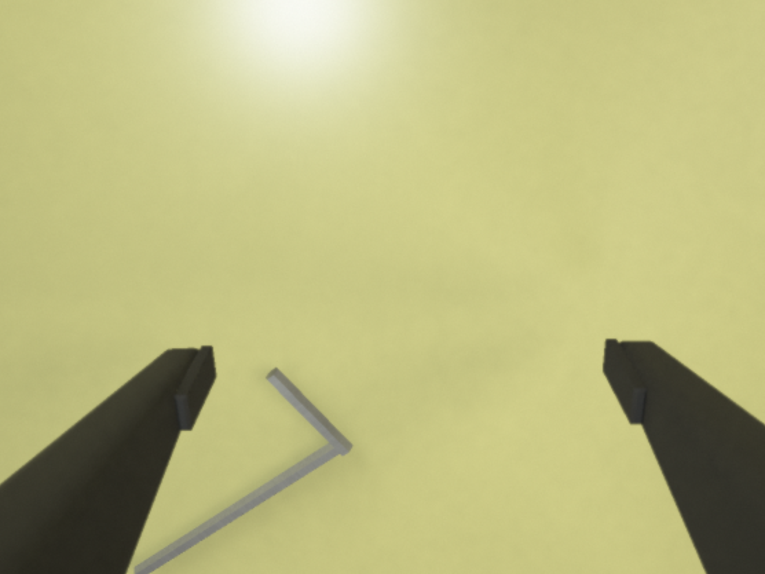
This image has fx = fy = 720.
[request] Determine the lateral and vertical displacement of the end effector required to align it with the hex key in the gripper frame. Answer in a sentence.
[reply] To face the hex key head-on, the hand should translate 0.029 metres left and 0.042 metres down.
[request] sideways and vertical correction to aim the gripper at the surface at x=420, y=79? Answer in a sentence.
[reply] Centering the claw on the surface at x=420, y=79 means moving it 0.002 metres right and 0.043 metres up.
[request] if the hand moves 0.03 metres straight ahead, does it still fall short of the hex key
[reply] No.
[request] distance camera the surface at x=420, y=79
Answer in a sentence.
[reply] The distance from the camera to the surface at x=420, y=79 is 0.120 metres.
